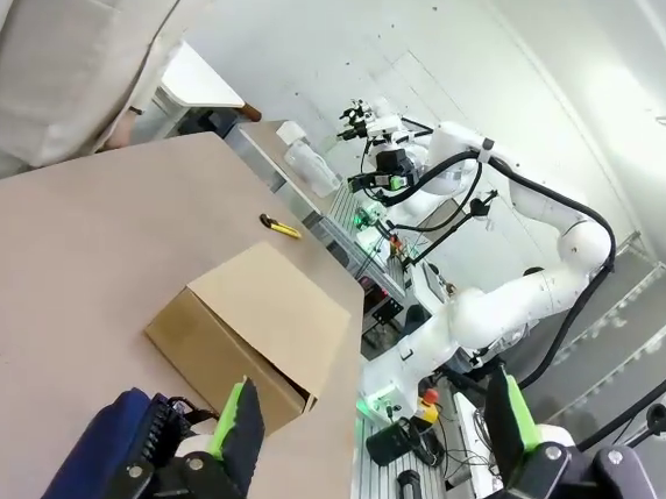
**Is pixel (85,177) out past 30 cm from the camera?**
Yes.

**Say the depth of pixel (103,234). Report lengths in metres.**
0.485 m.

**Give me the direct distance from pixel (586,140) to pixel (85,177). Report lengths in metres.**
3.676 m.

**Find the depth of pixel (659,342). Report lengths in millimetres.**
2393 mm.

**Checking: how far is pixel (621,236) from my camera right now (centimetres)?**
332.7 cm.

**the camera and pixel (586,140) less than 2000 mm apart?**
No.

